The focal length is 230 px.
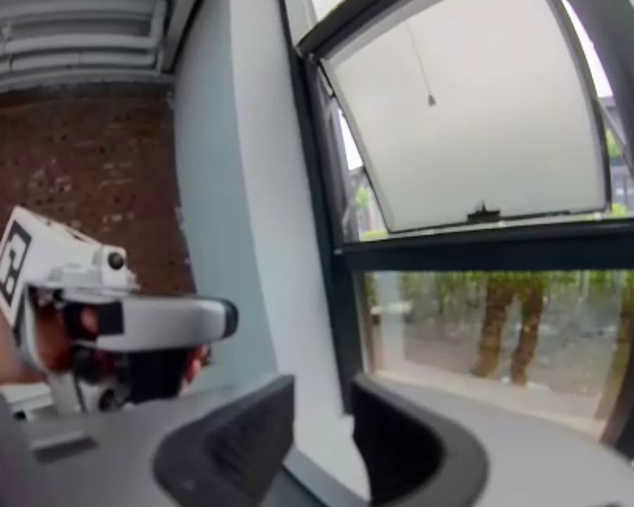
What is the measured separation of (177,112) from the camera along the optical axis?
137.4 cm

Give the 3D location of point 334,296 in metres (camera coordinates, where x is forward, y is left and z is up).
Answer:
(0.824, -0.064, -0.153)

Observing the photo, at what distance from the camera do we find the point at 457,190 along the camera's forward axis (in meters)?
0.751

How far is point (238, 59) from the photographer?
646mm

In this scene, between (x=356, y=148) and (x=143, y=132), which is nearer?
(x=356, y=148)

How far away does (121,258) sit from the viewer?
6.39 inches

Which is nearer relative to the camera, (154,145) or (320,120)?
(320,120)

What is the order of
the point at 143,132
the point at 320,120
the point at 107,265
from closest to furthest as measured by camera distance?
the point at 107,265 → the point at 320,120 → the point at 143,132

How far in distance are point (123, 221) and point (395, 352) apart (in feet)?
5.790

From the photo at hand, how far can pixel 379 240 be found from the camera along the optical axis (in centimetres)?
68.1

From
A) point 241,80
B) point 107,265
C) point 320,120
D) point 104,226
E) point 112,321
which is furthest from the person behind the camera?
point 104,226

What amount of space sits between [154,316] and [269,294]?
1.940 ft

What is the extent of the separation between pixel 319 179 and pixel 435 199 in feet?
1.466

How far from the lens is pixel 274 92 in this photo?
74.1 centimetres

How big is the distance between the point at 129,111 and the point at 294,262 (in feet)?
5.696

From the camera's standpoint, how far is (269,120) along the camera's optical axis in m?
0.724

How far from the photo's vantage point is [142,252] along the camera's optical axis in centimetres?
134.4

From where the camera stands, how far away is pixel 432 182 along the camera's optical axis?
803 millimetres

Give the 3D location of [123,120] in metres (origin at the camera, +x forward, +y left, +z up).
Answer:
(1.254, 1.362, 0.952)

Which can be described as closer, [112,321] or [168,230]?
[112,321]

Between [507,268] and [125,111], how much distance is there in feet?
7.331

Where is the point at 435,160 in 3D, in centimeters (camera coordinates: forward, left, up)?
(75.6, -42.3, 33.3)

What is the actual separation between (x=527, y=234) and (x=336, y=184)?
595 mm
